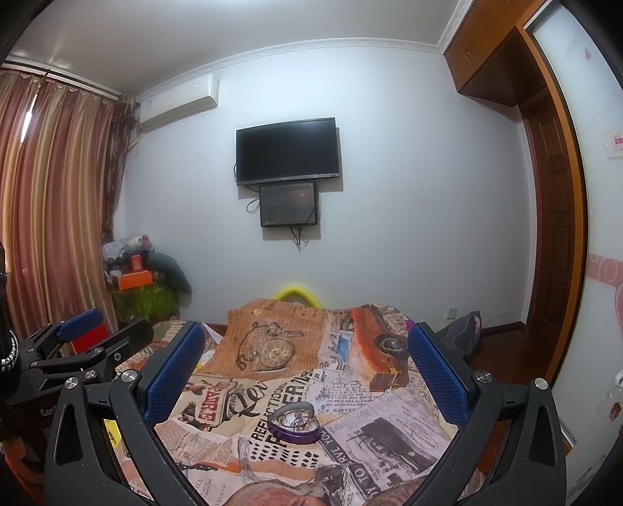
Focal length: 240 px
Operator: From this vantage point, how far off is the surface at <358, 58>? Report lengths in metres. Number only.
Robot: 1.38
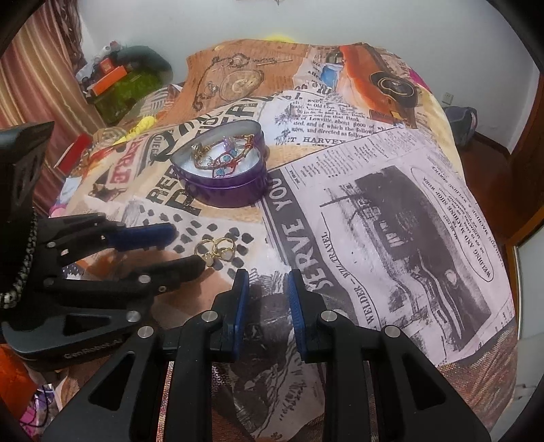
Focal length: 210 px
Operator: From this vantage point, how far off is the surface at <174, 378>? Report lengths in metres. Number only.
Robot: 0.05
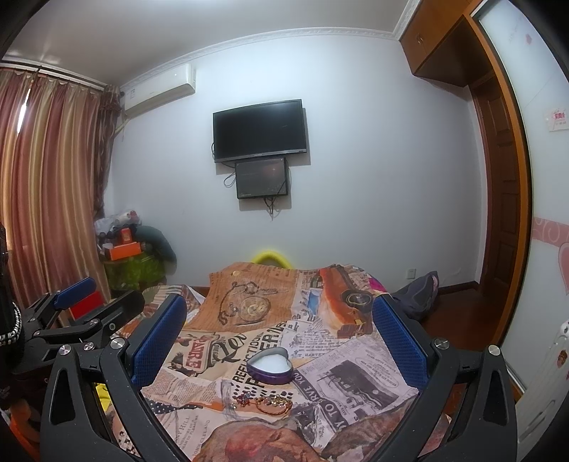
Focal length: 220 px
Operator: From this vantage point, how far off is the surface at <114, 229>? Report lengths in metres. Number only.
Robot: 1.47
